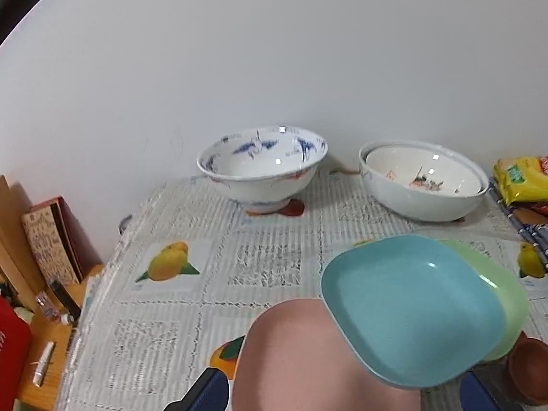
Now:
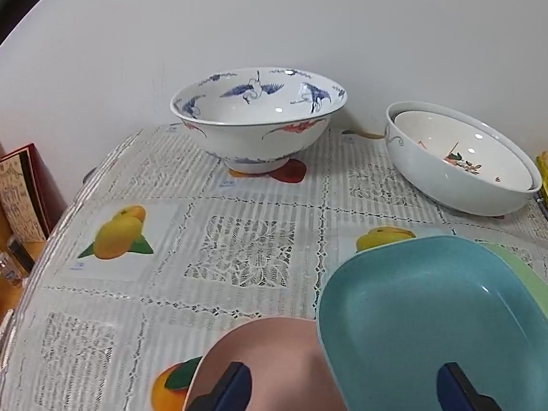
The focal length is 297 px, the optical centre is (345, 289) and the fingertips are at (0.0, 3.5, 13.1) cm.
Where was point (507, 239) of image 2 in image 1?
[467, 236]
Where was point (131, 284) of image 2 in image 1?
[186, 294]
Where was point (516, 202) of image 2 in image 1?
[467, 205]
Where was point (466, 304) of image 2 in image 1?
[421, 279]
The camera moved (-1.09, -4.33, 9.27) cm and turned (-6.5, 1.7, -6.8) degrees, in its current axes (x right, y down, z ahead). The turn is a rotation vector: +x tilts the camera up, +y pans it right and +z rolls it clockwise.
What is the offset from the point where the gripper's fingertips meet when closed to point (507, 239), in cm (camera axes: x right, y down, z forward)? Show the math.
Same point in image 1: (467, 236)
Lens distortion: too large to triangulate
Depth ≈ 28.5 cm
Right of the camera ≈ 17.7 cm
Down from the camera ≈ -5.4 cm
Offset = (right, down, depth) - fingertips = (17.7, -5.4, 28.5) - (0.0, 3.5, 13.1) = (17.7, -8.9, 15.4) cm
Between the fingers? no
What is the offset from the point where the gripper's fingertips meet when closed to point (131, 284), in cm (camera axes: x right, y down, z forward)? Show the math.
Same point in image 1: (186, 294)
Lens distortion: too large to triangulate
Depth ≈ 18.9 cm
Right of the camera ≈ -16.8 cm
Down from the camera ≈ -0.4 cm
Offset = (right, down, depth) - fingertips = (-16.8, -0.4, 18.9) - (0.0, 3.5, 13.1) = (-16.8, -3.9, 5.8) cm
Between the fingers? no
